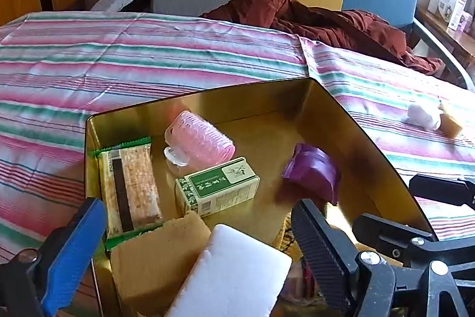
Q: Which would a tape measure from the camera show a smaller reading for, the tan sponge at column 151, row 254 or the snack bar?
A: the tan sponge
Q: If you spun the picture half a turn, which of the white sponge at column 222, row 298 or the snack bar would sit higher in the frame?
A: the white sponge
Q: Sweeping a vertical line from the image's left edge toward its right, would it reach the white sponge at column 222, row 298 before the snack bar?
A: no
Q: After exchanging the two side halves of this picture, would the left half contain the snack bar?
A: no
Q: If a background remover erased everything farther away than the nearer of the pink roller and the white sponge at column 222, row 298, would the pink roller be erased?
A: yes
